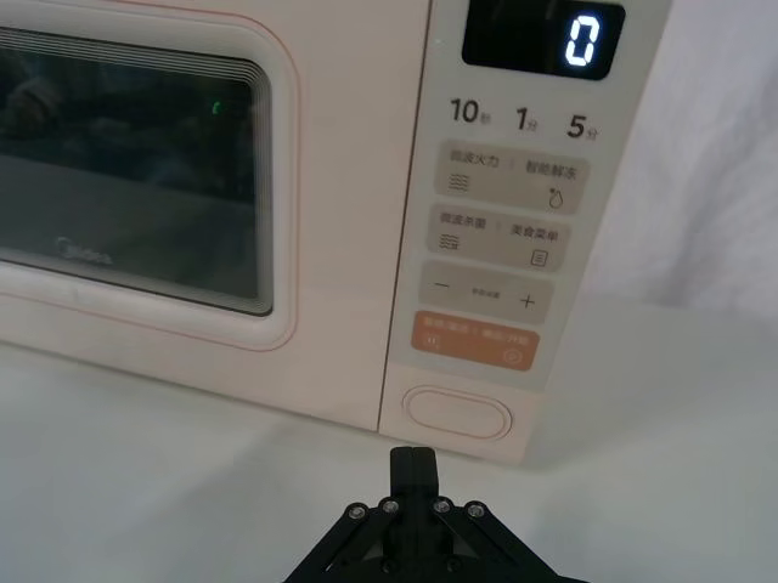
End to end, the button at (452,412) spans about 57mm.
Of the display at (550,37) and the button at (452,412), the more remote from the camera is the button.
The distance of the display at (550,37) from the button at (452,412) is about 174mm.
